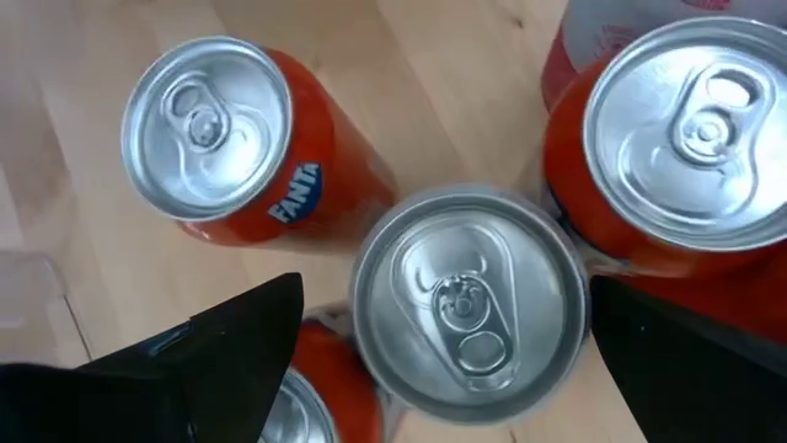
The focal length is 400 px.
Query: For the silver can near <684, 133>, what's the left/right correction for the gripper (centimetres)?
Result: Right by 5.4 cm
